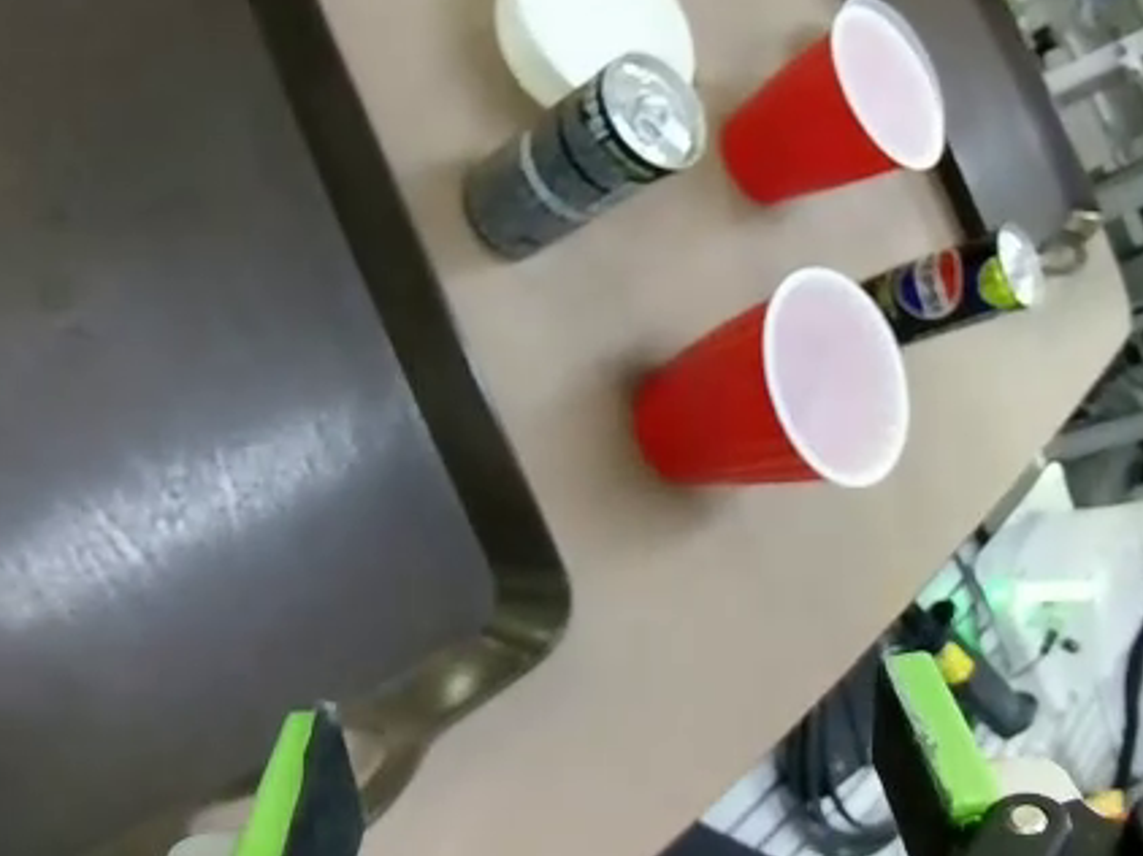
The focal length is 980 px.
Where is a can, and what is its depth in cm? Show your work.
Location: (632, 125)
Opposite edges: (554, 106), (611, 208)
Apparent span = √((611 − 554)² + (208 − 106)²) = 117 px
True span ≈ 4.8 cm
Distance from the camera = focal length × true span ÷ apparent span = 980 × 4.8 ÷ 117 = 40.2 cm
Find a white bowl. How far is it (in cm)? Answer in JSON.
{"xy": [583, 1], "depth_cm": 46.8}
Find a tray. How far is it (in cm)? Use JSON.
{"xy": [115, 461], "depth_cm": 32.3}
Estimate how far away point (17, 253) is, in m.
0.32
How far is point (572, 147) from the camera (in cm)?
38.5
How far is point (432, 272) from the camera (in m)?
0.40
